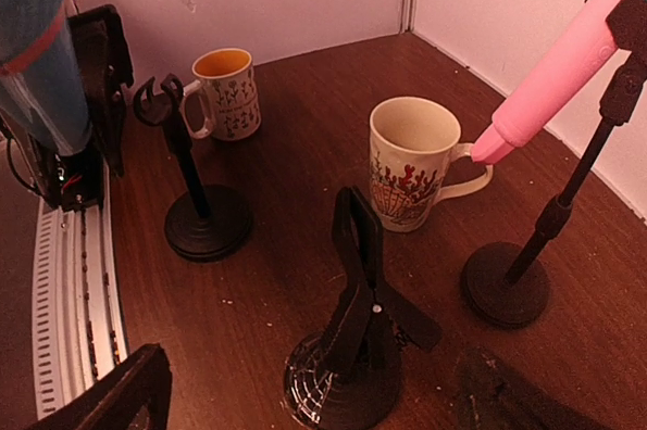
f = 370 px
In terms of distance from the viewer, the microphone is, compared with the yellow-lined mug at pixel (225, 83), closer.
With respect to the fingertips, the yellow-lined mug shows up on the left side of the frame.
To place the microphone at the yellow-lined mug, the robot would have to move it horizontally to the left in the image.
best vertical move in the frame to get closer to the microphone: up
